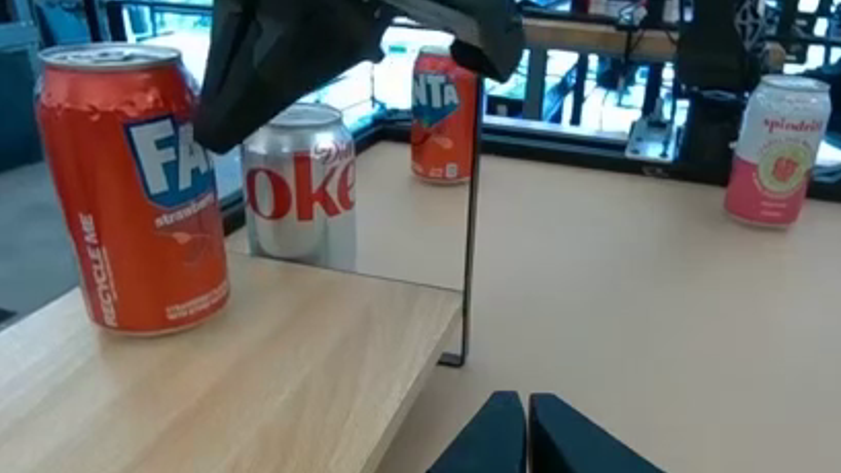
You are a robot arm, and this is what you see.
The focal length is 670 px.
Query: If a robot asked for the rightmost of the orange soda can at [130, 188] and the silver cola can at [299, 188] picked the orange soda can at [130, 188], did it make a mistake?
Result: yes
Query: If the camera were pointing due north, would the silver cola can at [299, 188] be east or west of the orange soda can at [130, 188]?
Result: east
